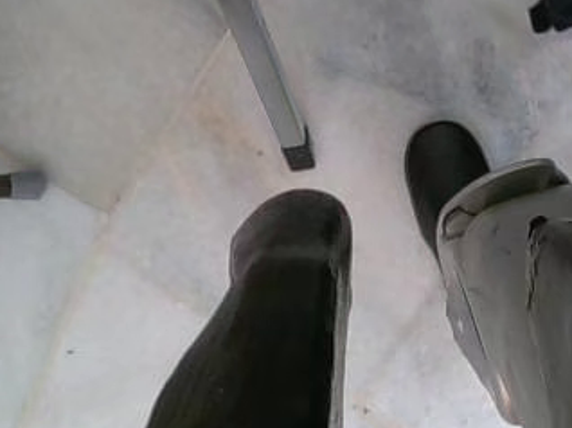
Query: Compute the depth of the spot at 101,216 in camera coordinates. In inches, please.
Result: It's 26.1in away.
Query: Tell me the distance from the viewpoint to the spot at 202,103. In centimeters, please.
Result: Approximately 63.2cm.
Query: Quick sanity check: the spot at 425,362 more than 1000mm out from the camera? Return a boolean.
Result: False
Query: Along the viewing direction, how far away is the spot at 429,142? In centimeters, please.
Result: It's 59.5cm away.
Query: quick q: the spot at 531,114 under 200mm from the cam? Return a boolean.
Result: False
